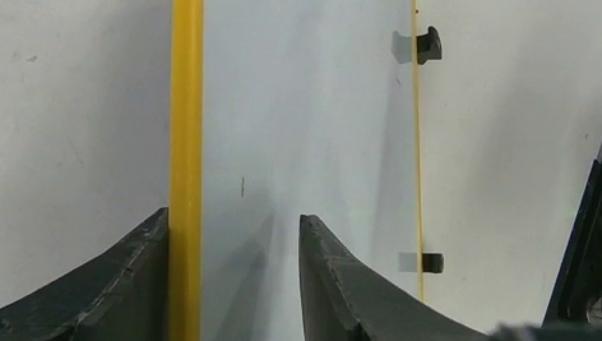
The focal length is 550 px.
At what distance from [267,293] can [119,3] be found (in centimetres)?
22.0

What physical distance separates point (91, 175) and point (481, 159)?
0.30 m

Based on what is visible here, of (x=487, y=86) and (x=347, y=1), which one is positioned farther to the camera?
(x=487, y=86)

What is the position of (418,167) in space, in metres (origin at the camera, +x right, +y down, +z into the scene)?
(0.080, -0.002, 0.388)

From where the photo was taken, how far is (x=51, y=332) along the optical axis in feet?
0.21

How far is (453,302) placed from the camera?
1.377 feet

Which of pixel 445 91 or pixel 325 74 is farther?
pixel 445 91

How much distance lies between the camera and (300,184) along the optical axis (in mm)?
188

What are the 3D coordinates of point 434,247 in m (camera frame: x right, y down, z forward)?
(0.096, 0.056, 0.414)

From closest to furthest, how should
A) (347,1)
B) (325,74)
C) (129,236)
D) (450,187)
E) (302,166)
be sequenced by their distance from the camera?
1. (129,236)
2. (302,166)
3. (325,74)
4. (347,1)
5. (450,187)

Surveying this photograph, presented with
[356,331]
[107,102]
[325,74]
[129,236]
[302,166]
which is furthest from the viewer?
[107,102]

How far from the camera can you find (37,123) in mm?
282

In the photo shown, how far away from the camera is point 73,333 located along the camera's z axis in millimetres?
67

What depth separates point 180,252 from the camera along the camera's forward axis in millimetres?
126

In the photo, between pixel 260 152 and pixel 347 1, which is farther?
pixel 347 1

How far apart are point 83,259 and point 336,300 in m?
0.24

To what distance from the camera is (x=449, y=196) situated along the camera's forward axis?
42.6 centimetres

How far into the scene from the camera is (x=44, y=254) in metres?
0.28

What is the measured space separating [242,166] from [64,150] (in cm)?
17.7

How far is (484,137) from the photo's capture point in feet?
1.47

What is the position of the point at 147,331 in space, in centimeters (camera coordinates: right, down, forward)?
(-2.9, 3.0, 10.2)

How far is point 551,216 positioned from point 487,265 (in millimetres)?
86

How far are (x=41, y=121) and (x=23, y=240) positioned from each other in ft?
0.21
